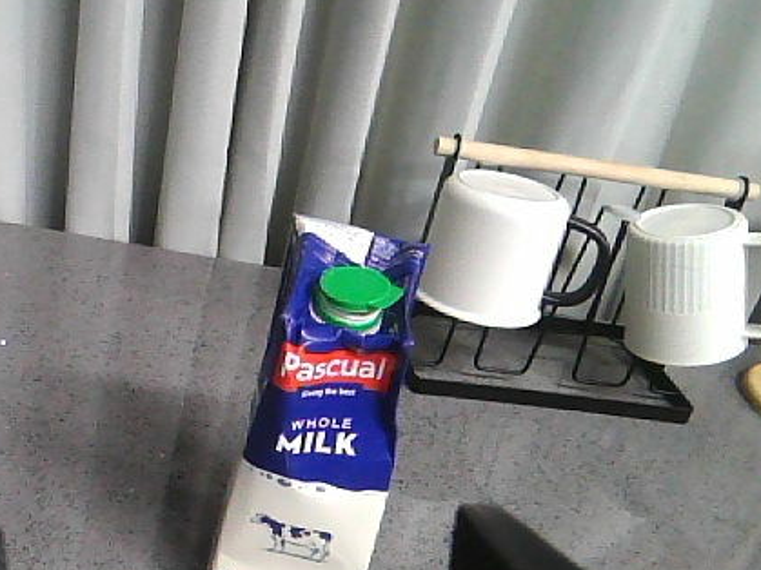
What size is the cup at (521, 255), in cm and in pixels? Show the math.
Real size ≈ 13.0 cm
Edge pixels: (429, 232), (604, 276)
Apparent size = √((604 − 429)² + (276 − 232)²) = 180 px
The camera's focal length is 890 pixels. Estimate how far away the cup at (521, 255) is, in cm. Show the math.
Depth = focal length × real size ÷ apparent size = 890 × 13.0 ÷ 180 = 64.3 cm
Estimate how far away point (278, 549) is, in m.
0.422
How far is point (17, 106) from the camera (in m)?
0.759
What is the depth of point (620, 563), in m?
0.551
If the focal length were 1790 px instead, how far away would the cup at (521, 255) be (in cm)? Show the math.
Depth = focal length × real size ÷ apparent size = 1790 × 13.0 ÷ 180 = 129.3 cm
